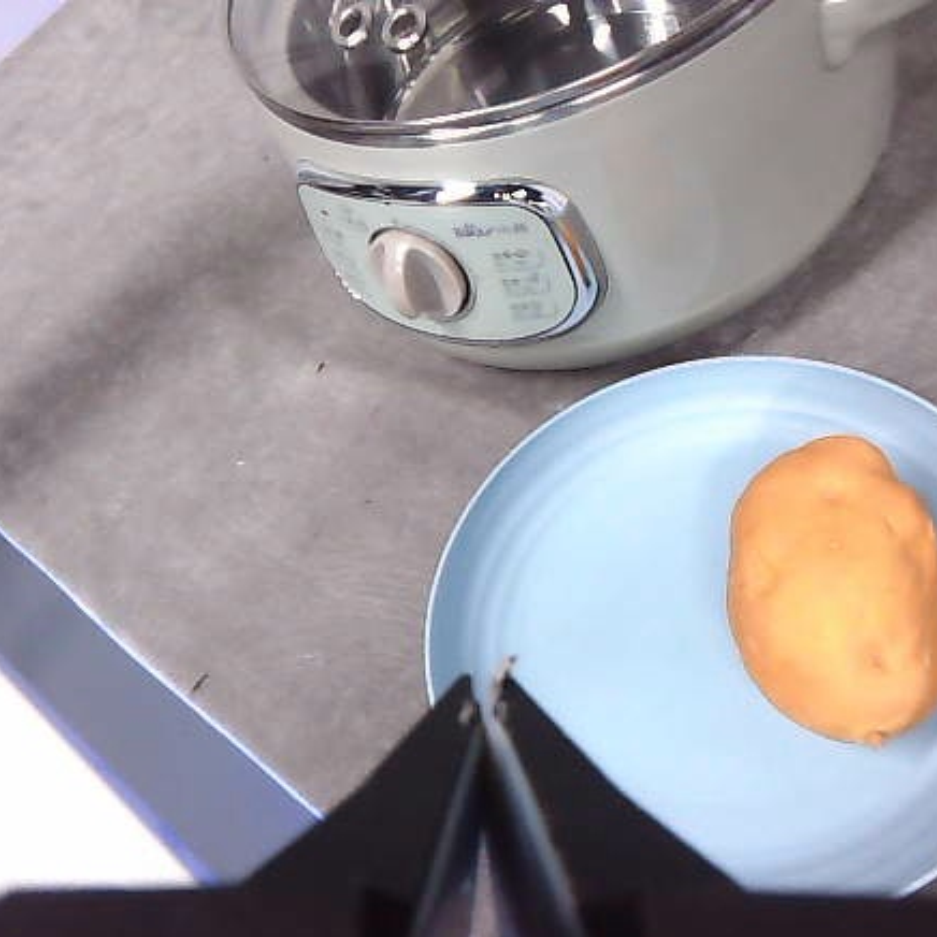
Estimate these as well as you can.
If the photo were cut along a vertical line running between the potato and the knob, which piece would hold the knob, the left or right one?
left
Suppose the lens faces south horizontally: is the potato more to the east or west of the image centre?
west
If the left arm grips the potato across its width and the right arm grips the knob the same way, which arm's gripper is open narrower, left arm or right arm?
right arm
